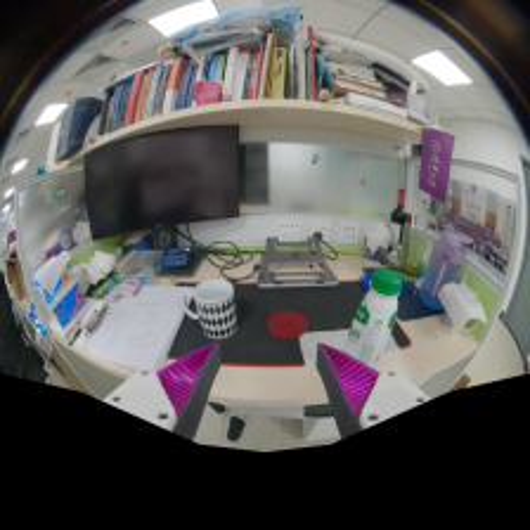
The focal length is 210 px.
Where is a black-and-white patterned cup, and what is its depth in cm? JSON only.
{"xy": [211, 308], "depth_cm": 35.7}
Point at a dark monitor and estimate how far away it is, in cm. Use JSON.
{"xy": [162, 181], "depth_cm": 56.0}
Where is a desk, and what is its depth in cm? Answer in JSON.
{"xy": [256, 384], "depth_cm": 30.0}
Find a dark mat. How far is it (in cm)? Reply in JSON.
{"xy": [256, 341], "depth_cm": 38.8}
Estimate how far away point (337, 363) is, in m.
0.11
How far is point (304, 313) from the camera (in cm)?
46.7
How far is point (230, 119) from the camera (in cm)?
48.9
